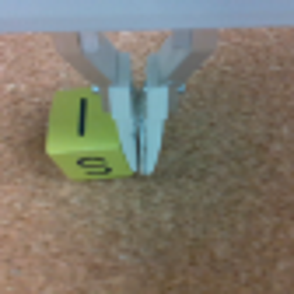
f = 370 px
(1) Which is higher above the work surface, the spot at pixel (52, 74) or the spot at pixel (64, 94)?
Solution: spot at pixel (64, 94)
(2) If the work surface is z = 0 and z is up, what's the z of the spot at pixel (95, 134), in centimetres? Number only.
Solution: 2.2
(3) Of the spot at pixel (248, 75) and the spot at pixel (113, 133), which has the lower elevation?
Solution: spot at pixel (248, 75)
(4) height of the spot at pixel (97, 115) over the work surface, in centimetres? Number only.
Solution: 2.4
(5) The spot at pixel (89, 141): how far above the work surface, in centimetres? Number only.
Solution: 2.2
